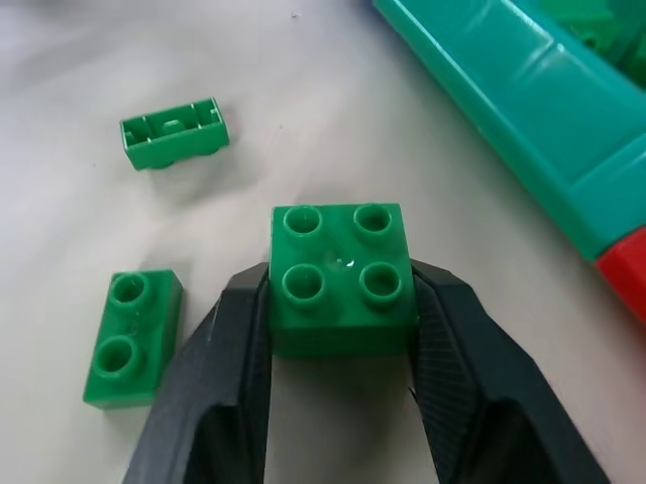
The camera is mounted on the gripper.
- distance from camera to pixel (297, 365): 100 mm
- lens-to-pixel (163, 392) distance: 60 mm
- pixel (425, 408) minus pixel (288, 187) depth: -62 mm
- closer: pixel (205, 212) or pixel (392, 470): pixel (392, 470)
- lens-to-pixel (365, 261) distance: 87 mm
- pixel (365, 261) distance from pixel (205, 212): 68 mm
